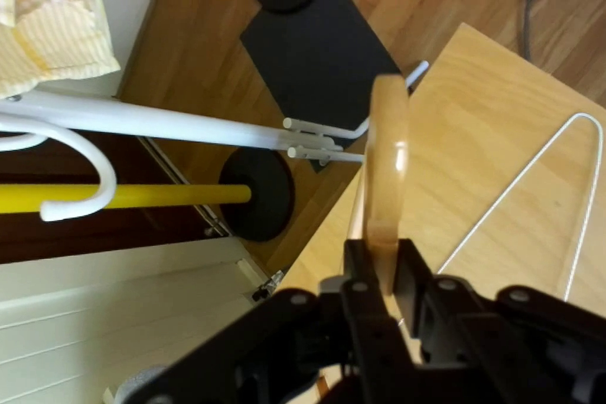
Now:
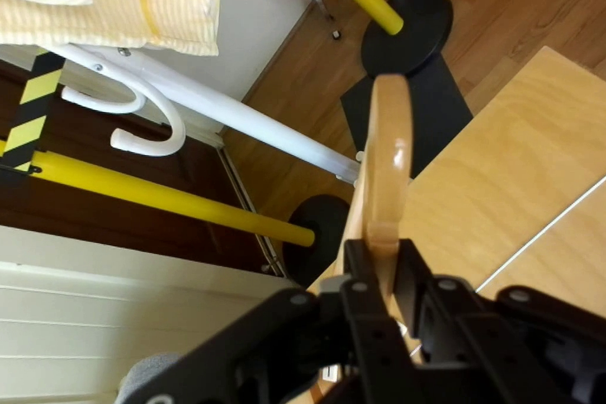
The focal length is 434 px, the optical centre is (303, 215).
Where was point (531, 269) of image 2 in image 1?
[483, 245]
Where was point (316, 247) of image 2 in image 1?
[255, 202]
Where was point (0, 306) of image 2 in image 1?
out of view
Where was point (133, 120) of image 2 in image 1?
hidden
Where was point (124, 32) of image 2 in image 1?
[8, 78]
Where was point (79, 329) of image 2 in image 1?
[40, 356]
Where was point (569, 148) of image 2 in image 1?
[501, 128]
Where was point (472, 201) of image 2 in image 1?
[420, 186]
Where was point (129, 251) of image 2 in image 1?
[64, 259]
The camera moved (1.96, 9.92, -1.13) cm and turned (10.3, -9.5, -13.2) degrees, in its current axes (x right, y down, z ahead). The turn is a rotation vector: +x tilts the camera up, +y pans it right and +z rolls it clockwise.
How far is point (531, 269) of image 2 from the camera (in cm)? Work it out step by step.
In image 1: (483, 245)
Lens distortion: small
Corrected for the turn = (483, 245) rotated by (-10.3, 9.5, 13.2) degrees = (560, 387)
Parallax in y = 387 - 269 = 118 px
Pixels from centre = 387 - 215 = 172 px
Depth = (focal length × move down - pixels from centre × move ahead) / parallax = (434 × 9.92 - 172 × (-1.13)) / 118 = (4305.28 - (-194.36)) / 118 = 4499.64 / 118 = 38.1 cm
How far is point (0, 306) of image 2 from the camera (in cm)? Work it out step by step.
In image 1: out of view, so can't triangulate
Depth by eye ≈ 88.7 cm
